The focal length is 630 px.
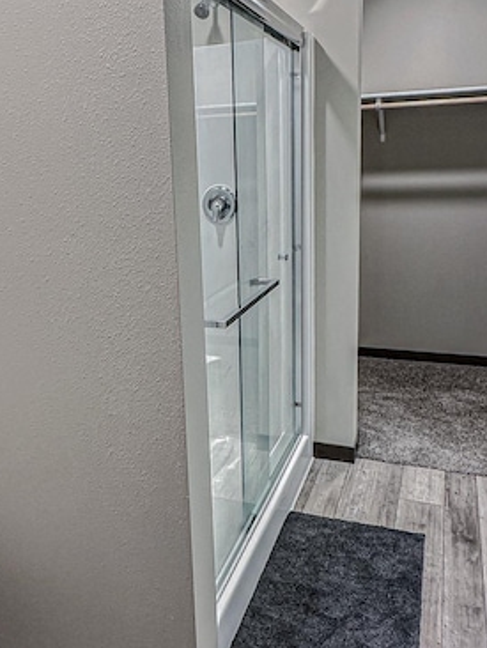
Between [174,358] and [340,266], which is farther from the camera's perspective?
[340,266]

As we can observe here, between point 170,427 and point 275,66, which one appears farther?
point 275,66

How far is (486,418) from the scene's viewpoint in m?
3.49

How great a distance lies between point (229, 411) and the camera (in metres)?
2.27

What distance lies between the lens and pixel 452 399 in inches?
148

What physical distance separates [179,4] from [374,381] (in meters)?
3.24

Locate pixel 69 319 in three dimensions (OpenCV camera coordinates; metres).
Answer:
(-0.37, -0.01, 1.30)

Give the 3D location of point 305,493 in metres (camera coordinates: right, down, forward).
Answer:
(0.27, 0.74, 2.82)

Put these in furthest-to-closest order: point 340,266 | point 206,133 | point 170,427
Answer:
1. point 340,266
2. point 206,133
3. point 170,427

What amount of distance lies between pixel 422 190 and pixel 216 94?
8.10 ft

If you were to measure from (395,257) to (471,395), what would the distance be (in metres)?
1.06

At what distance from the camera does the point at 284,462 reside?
108 inches

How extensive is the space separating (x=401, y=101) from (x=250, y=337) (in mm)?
2100

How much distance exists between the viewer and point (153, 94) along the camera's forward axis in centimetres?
111

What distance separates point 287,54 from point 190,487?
6.04 ft

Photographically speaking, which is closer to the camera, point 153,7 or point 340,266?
point 153,7

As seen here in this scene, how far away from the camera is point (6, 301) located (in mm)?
1343

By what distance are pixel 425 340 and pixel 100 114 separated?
143 inches

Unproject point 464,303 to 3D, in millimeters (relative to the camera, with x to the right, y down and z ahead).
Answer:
(1462, -149, 4254)

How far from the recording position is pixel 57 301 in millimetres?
1297

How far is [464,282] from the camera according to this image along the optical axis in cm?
421

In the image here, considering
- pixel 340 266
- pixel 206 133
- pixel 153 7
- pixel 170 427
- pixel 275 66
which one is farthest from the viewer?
pixel 340 266

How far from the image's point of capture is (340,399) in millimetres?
3007
